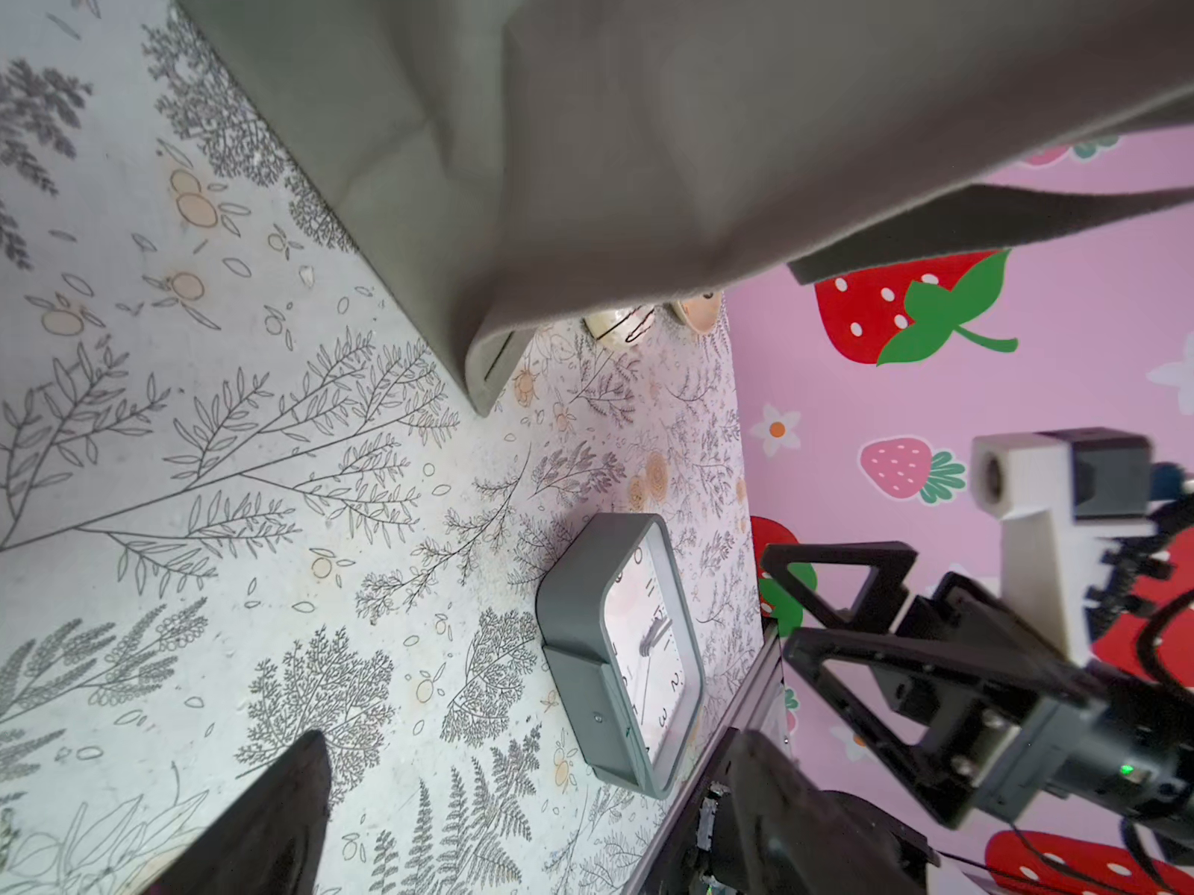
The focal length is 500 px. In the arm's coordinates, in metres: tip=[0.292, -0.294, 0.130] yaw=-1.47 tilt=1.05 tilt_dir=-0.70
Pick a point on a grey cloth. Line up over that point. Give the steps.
Grey cloth: pixel (557, 159)
Going straight down, the gripper lands at: (261, 669)
Gap right in the picture ≈ 0.037 m
Gap up in the picture ≈ 0.153 m
Picture right, in the arm's axes = (cos(yaw), sin(yaw)) = (cos(-1.47), sin(-1.47)) = (0.101, -0.995)
Picture up, in the arm's axes = (-sin(yaw), cos(yaw)) = (0.995, 0.101)
Move = gap right · picture right + gap up · picture up = 0.037 · (0.101, -0.995) + 0.153 · (0.995, 0.101) = (0.156, -0.021) m
New position = tip + move = (0.292, -0.294) + (0.156, -0.021) = (0.448, -0.315) m
Length of the move = √(0.156² + (-0.021)²) = 0.157 m
Lined up before the move (within 0.02 m)? 0.157 ≥ 0.02, so no
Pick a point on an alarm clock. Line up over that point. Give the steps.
Alarm clock: pixel (637, 654)
Going straight down, the gripper lands at: (261, 669)
Gap right in the picture ≈ 0.203 m
Gap up in the picture ≈ -0.020 m (measured in the arm's xy plane; from this camera angle, the point appears above the landing spot)
Picture right, in the arm's axes = (cos(yaw), sin(yaw)) = (cos(-1.47), sin(-1.47)) = (0.101, -0.995)
Picture up, in the arm's axes = (-sin(yaw), cos(yaw)) = (0.995, 0.101)
Move = gap right · picture right + gap up · picture up = 0.203 · (0.101, -0.995) + (-0.020) · (0.995, 0.101) = (0.001, -0.204) m
New position = tip + move = (0.292, -0.294) + (0.001, -0.204) = (0.293, -0.498) m
Length of the move = √(0.001² + (-0.204)²) = 0.204 m
Lined up before the move (within 0.02 m)? 0.204 ≥ 0.02, so no
